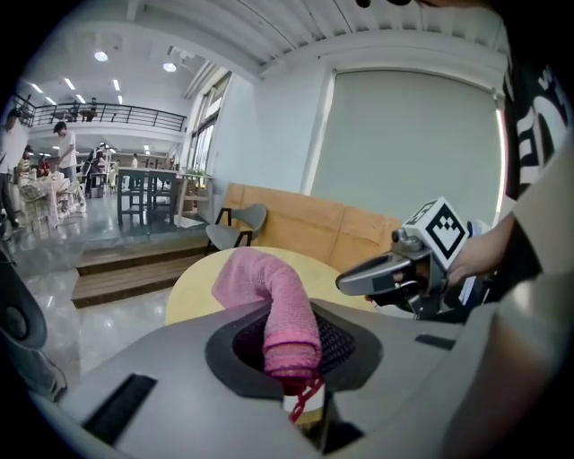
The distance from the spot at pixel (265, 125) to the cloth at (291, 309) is 191 centimetres.
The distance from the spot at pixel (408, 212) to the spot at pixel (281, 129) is 149 centimetres.
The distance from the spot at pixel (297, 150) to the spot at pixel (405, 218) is 115 centimetres.
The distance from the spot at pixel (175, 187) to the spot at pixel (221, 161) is 88 centimetres.
